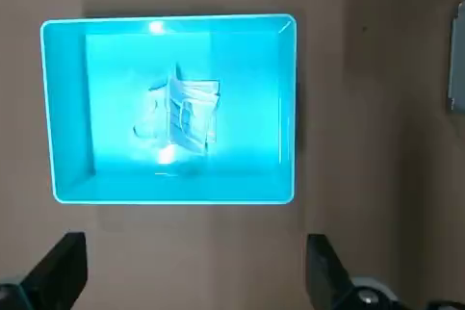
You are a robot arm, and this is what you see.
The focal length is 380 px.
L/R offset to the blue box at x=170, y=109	Left by 7.0 cm
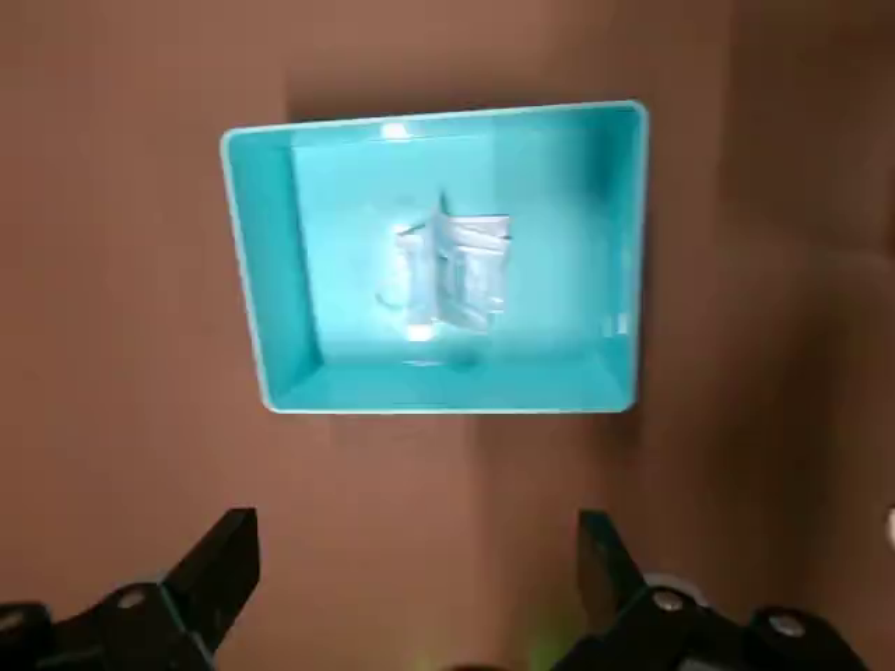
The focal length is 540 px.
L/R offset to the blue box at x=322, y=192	Left by 12.1 cm
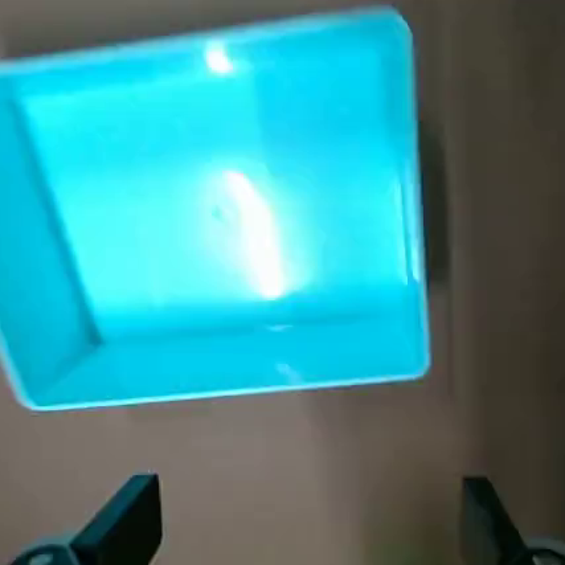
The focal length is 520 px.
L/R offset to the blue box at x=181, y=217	Left by 13.4 cm
